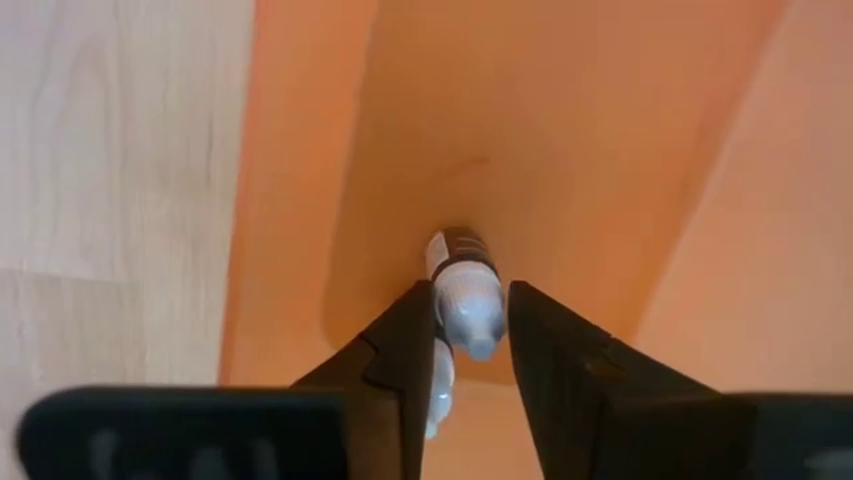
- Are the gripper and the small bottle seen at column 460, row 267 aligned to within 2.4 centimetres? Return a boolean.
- True
